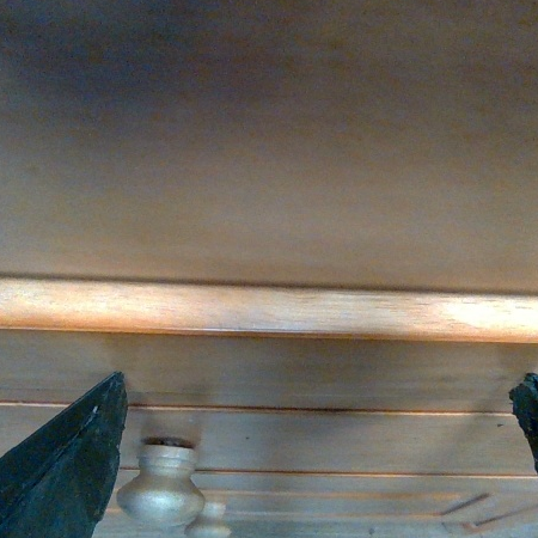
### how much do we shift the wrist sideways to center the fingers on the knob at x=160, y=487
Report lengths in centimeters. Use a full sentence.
The arm's lateral step to align the jaws with the knob at x=160, y=487 is 3.7 cm to the left.

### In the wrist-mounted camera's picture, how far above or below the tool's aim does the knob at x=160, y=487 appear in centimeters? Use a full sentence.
The vertical component of the knob at x=160, y=487's offset from the gripper axis, in the wrist image, is 3.6 cm down.

